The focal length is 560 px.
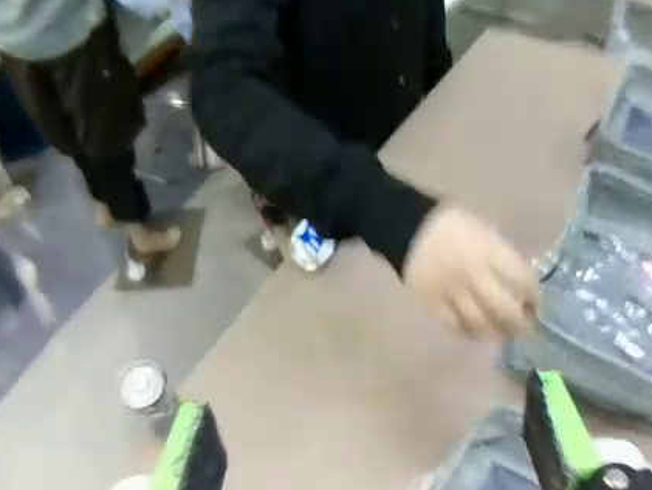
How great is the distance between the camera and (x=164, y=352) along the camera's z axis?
1.712 metres

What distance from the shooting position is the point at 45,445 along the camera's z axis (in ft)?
4.976

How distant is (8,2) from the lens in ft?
3.524

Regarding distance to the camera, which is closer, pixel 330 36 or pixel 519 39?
pixel 330 36

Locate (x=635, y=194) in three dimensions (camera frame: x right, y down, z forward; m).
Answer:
(0.406, -0.067, 0.659)

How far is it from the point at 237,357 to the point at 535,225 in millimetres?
441

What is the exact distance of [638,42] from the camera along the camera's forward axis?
177.2 cm

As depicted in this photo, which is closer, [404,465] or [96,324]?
[404,465]

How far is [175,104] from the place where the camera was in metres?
2.481

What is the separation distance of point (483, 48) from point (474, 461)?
843 mm

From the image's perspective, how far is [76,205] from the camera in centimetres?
223.0

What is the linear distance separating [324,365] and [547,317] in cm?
26.2

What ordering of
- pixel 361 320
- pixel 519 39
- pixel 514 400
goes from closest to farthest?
1. pixel 514 400
2. pixel 361 320
3. pixel 519 39

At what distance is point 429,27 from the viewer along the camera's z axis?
3.131 feet

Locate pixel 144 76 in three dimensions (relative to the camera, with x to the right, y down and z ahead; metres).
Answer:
(-0.697, -0.644, 2.017)

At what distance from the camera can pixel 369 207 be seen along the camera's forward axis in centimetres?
50.9

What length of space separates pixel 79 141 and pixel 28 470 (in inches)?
39.46
